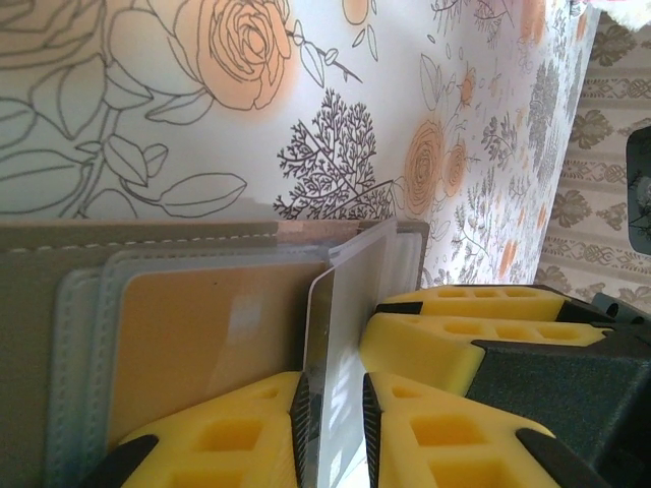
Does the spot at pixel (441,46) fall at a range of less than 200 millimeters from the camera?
yep
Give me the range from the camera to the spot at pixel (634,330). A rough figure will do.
approx. 10 centimeters
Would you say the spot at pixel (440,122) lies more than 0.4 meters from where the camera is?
nope
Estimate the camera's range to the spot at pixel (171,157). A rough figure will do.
approx. 7 centimeters
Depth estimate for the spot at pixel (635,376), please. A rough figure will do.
approx. 9 centimeters
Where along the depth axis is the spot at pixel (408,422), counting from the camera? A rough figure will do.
approx. 7 centimeters
